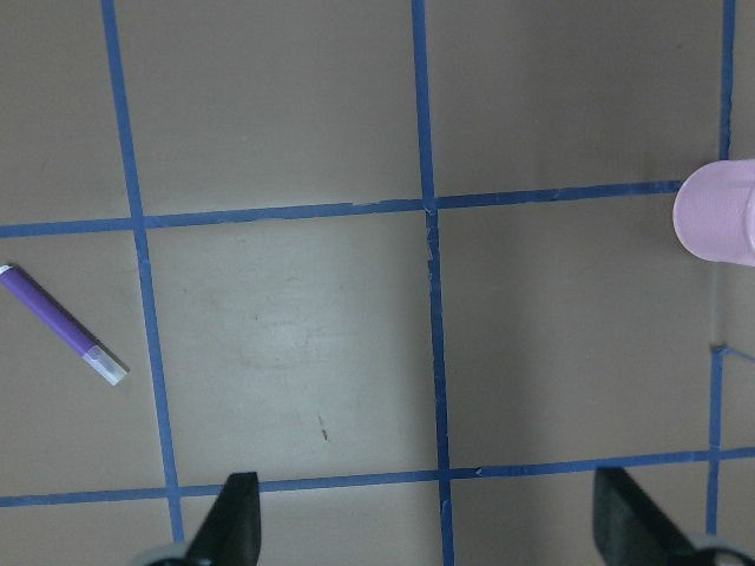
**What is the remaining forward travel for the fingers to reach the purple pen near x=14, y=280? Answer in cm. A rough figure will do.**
29 cm in the pointing direction.

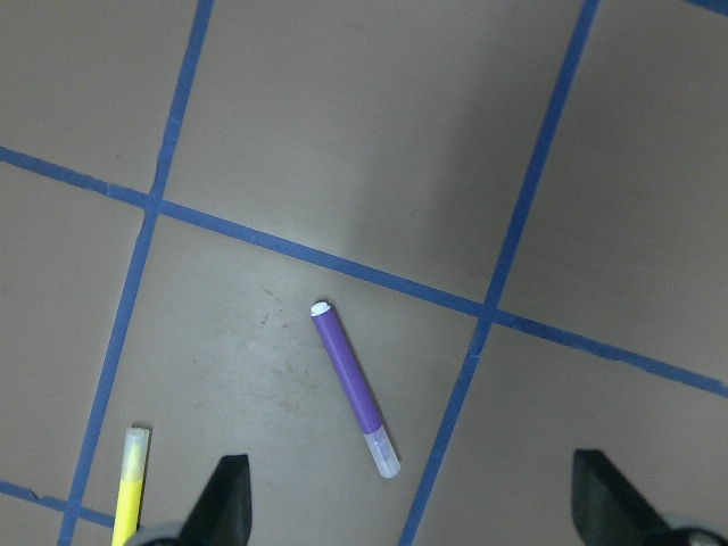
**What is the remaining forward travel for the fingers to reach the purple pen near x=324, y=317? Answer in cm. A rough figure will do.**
20 cm in the pointing direction.

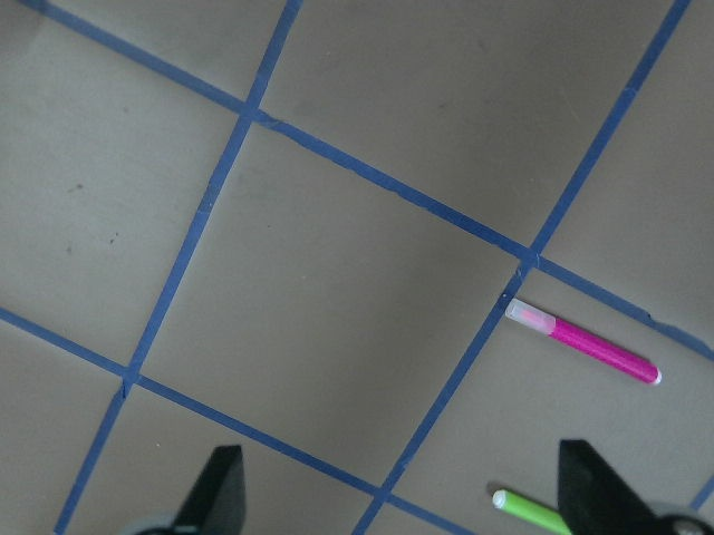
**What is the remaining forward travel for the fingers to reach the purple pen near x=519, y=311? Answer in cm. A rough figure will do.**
24 cm in the pointing direction.

